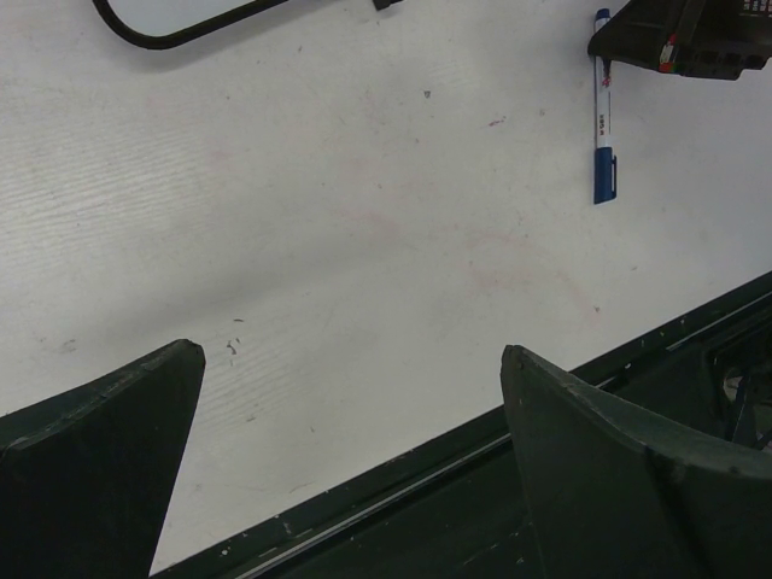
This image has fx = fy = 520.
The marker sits 39.3cm from the camera.
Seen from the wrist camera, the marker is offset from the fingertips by 18.3cm to the right.
